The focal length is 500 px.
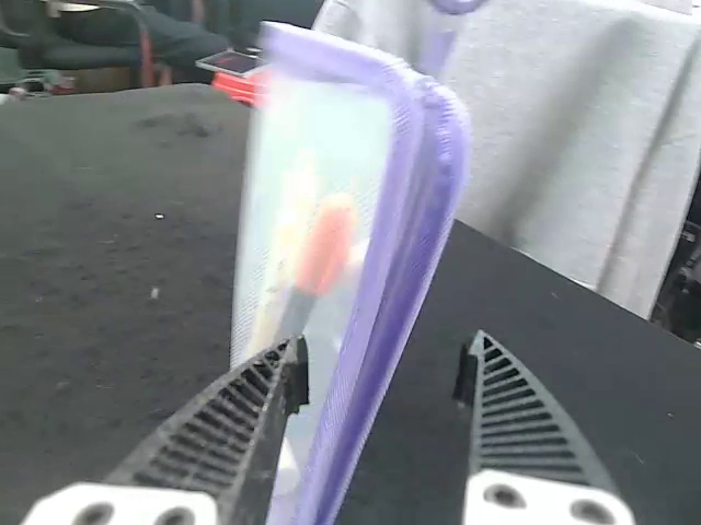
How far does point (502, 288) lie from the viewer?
0.445 meters

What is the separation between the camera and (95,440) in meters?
0.267

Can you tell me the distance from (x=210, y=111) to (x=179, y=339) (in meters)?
0.371

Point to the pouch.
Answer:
[318, 219]

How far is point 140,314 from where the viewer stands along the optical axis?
342 millimetres

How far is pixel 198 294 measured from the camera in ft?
1.201

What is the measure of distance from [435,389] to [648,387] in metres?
0.176

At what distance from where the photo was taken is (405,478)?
0.285 metres

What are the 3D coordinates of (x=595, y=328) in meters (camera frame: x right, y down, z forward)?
(0.214, 0.061, 0.425)

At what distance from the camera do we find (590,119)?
21.81 inches

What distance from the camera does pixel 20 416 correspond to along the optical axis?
10.60 inches

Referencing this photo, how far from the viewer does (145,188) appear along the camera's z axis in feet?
1.505

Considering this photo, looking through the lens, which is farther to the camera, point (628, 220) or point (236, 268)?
point (628, 220)

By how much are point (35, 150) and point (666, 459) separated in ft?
1.897

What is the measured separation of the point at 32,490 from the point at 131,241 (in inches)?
8.02

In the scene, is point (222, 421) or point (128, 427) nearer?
point (222, 421)

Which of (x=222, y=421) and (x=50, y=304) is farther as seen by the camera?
(x=50, y=304)

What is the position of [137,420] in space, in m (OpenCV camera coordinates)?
(-0.116, 0.092, 0.281)
